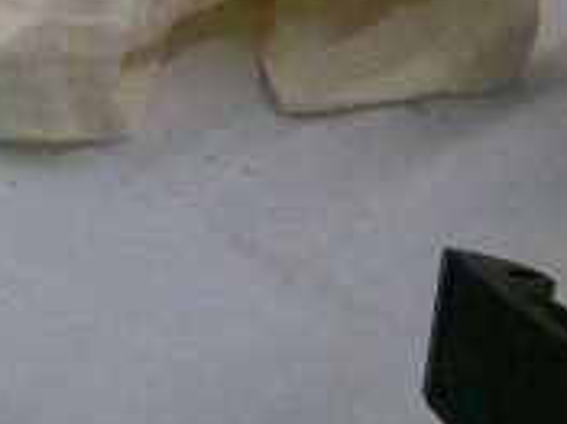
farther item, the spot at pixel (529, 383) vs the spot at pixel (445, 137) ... the spot at pixel (445, 137)
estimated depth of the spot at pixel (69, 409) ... 16.1cm
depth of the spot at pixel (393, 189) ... 23.9cm
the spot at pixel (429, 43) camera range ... 27.9cm
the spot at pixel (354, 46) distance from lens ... 27.4cm
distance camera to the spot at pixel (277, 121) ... 25.4cm
